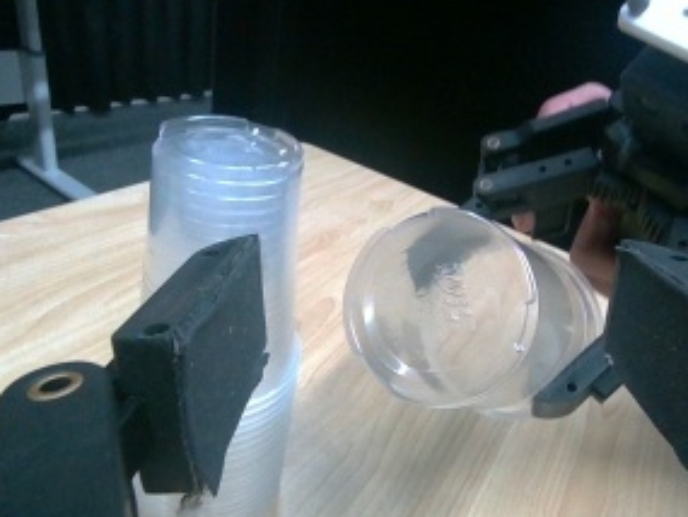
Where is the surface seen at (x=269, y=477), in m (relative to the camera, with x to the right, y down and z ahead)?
(-0.034, 0.102, 0.248)

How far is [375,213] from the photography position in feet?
1.91

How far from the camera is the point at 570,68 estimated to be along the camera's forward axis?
3.179ft

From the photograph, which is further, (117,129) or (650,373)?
(117,129)

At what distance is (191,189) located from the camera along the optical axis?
0.17 m

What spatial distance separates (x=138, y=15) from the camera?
2240 mm

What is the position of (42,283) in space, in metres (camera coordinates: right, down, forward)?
(-0.214, 0.018, 0.391)

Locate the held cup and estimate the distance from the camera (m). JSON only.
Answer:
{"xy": [457, 312], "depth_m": 0.126}

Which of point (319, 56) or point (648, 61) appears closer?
point (648, 61)

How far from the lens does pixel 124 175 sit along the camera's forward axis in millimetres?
1850

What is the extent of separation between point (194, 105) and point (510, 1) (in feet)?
6.19

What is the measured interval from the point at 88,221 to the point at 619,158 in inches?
16.89

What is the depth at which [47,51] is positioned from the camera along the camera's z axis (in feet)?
6.64

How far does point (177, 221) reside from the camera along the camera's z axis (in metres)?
0.18

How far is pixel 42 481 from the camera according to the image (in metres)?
0.05

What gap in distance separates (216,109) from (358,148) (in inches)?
21.53

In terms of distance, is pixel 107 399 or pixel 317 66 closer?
pixel 107 399

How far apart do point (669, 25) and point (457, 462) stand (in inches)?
9.83
